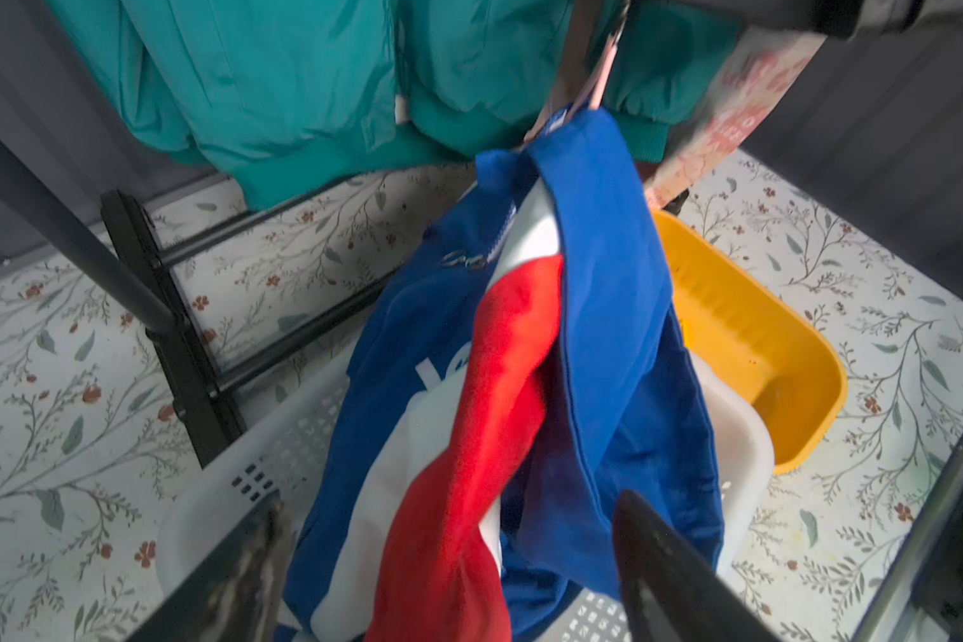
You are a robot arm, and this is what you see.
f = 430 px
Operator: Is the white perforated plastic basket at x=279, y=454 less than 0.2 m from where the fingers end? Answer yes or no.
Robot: No.
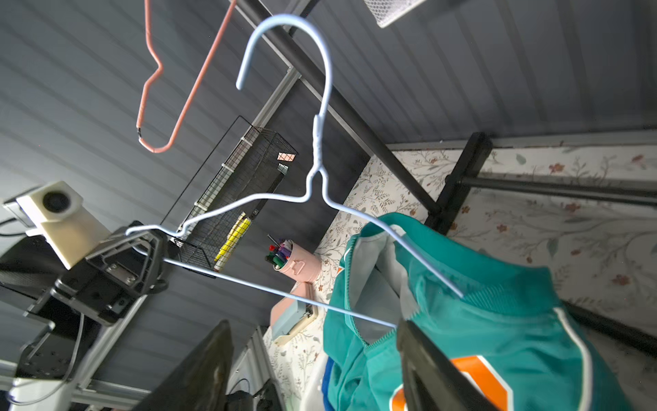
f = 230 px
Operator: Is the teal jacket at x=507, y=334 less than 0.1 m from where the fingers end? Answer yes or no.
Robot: No.
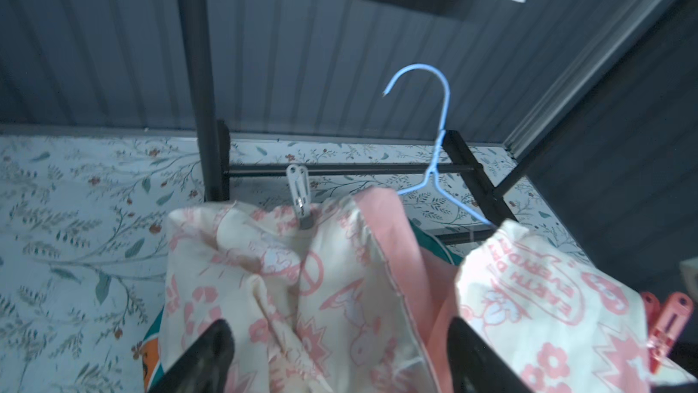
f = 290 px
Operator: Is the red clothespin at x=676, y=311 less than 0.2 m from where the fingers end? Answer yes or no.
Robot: No.
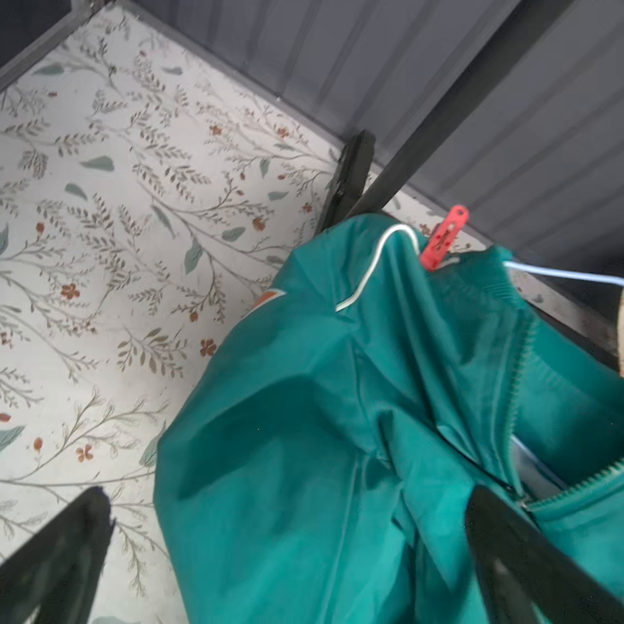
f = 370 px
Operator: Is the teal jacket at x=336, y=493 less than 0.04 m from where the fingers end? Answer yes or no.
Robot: No.
